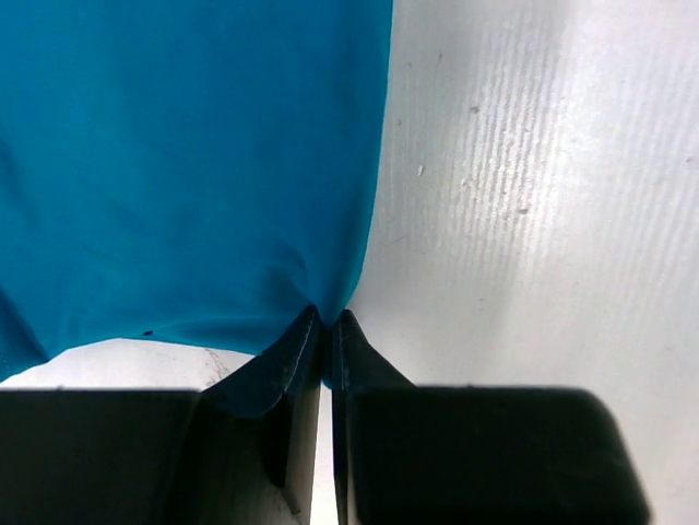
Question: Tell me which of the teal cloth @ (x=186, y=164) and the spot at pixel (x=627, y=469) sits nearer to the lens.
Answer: the spot at pixel (x=627, y=469)

